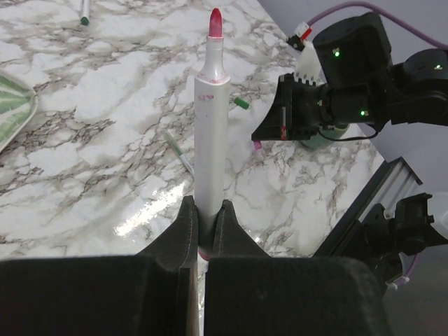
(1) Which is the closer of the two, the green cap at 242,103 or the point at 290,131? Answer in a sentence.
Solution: When the green cap at 242,103 and the point at 290,131 are compared by distance to the camera, the closer is the point at 290,131.
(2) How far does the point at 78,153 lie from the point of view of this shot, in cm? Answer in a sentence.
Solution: The estimated depth of the point at 78,153 from the camera is 38 cm.
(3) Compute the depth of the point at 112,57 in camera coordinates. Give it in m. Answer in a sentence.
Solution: From where the picture was taken, the point at 112,57 is about 0.47 m away.
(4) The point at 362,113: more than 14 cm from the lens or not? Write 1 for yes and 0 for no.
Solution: 1
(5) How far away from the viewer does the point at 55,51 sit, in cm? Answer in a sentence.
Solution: The distance between the lens and the point at 55,51 is 42 cm.
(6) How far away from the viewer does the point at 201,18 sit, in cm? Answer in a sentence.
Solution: The distance from the camera to the point at 201,18 is 62 cm.
